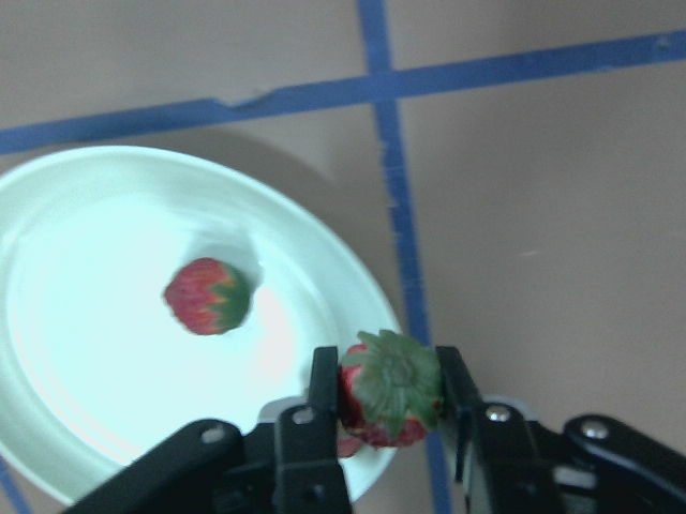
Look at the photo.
The strawberry seen at (208, 293): nearer than 4.9 cm to the end effector's fingertips?

Nope.

